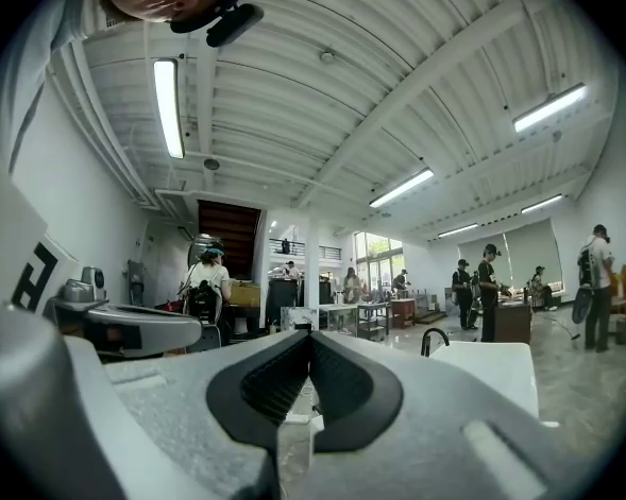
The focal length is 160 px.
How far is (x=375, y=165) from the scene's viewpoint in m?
2.185

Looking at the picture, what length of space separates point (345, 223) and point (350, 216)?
259mm

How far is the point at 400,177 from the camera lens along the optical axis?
7.905 ft

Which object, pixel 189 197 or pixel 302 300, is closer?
pixel 189 197

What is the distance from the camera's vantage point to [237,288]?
239.9cm

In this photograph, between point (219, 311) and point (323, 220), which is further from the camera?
point (323, 220)

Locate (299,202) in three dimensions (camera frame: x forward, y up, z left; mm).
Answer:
(3027, 926, 266)

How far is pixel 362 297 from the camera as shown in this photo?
3753 mm

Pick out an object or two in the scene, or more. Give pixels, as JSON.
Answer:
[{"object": "tub", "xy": [495, 371]}]

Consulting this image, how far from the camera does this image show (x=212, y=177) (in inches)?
85.92

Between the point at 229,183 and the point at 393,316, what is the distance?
5.122 metres

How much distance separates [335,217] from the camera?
366.2cm

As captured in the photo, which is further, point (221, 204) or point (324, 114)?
point (221, 204)

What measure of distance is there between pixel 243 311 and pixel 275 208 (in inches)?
77.52

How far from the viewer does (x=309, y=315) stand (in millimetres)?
2369

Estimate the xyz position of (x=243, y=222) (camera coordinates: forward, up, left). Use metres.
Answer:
(3.435, 0.628, 1.558)

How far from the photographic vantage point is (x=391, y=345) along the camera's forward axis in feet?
8.669

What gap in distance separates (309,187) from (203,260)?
1.992 meters
